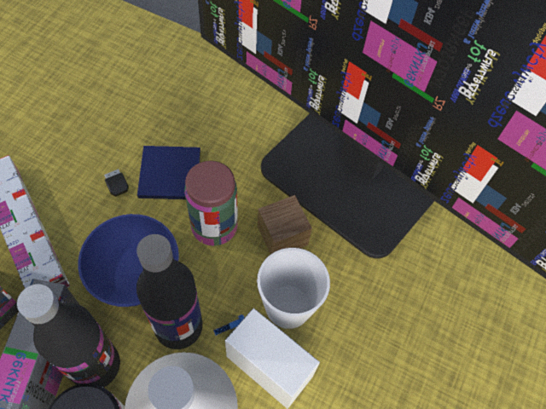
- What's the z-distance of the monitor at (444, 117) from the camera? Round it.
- 25 inches
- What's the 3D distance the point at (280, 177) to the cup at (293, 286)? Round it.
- 6 inches
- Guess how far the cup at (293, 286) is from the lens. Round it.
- 30 inches
